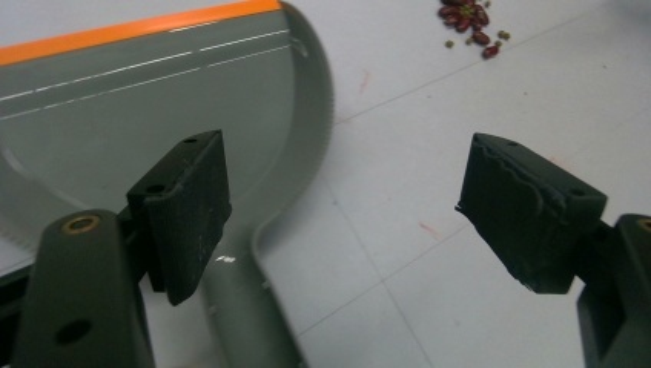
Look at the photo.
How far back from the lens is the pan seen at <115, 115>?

17.8 centimeters

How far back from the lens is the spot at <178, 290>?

7.9 centimeters

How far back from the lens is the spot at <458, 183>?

20.7 centimeters

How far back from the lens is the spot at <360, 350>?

16.6 centimeters

